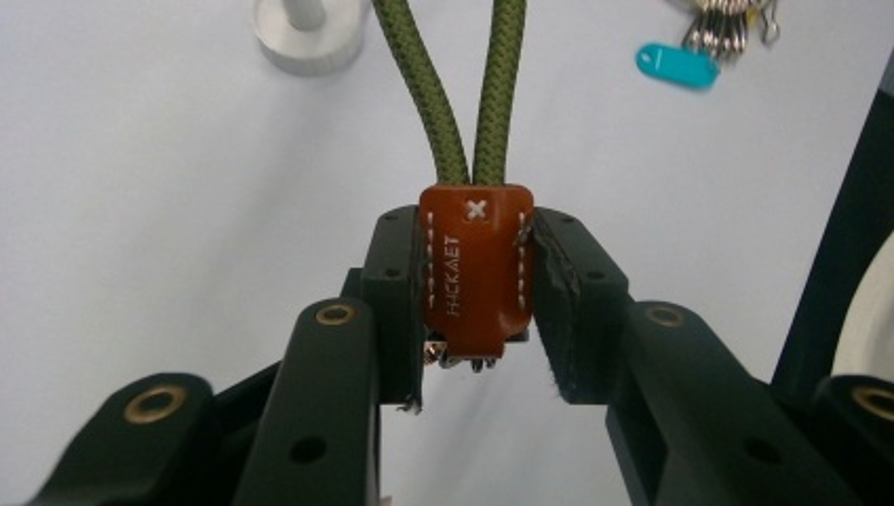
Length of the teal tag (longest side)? 4.7 cm
